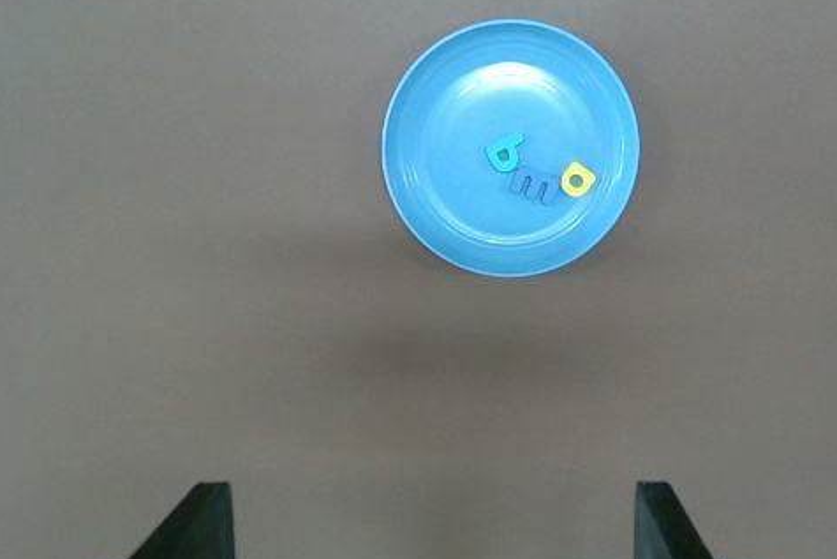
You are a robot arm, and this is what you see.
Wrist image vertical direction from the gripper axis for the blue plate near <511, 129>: up
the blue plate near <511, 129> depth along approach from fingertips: 39 cm
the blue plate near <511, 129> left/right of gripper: right
